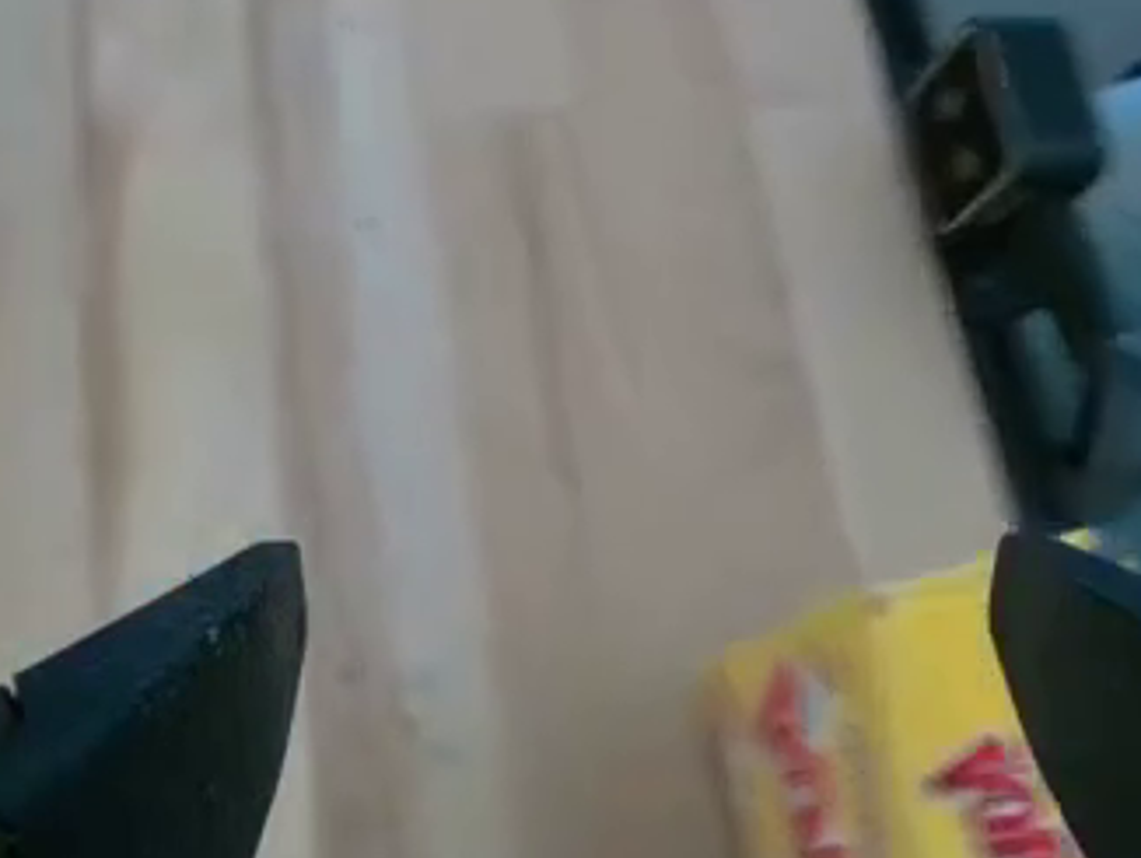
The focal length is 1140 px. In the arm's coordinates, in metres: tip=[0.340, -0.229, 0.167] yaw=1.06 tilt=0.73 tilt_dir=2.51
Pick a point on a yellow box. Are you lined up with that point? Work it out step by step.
Yellow box: pixel (918, 814)
Spot straight below the gripper: (507, 728)
Gap right in the image: about 0.048 m
Gap up in the image: about -0.021 m
Image right, in the arm's axes = (cos(yaw), sin(yaw)) = (cos(1.06), sin(1.06)) = (0.489, 0.872)
Image up, in the arm's axes = (-sin(yaw), cos(yaw)) = (-0.872, 0.489)
Move = gap right * image right + gap up * image up = 0.048 * (0.489, 0.872) + (-0.021) * (-0.872, 0.489) = (0.042, 0.032) m
New position = tip + move = (0.340, -0.229) + (0.042, 0.032) = (0.382, -0.197) m
Distance to move = sqrt(0.042^2 + 0.032^2) = 0.053 m
Lined up (within 0.02 m)? 0.053 >= 0.02, so no
